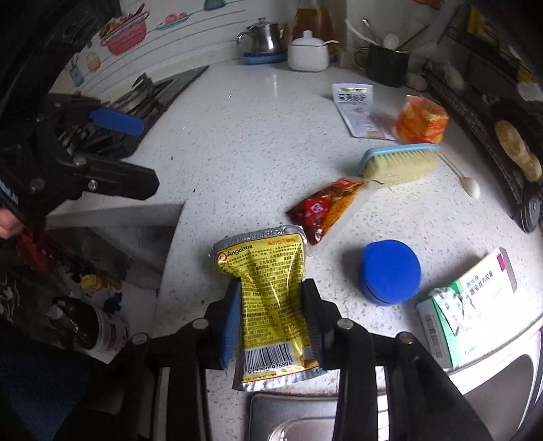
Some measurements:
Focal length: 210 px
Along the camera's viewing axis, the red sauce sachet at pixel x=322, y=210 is 16 cm out.
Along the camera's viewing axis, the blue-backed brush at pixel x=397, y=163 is 15 cm out.
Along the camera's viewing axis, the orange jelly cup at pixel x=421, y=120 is 16 cm out.
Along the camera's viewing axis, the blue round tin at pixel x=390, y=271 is 12 cm out.
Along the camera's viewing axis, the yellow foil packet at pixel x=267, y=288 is 11 cm out.
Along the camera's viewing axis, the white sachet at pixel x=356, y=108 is 25 cm out.
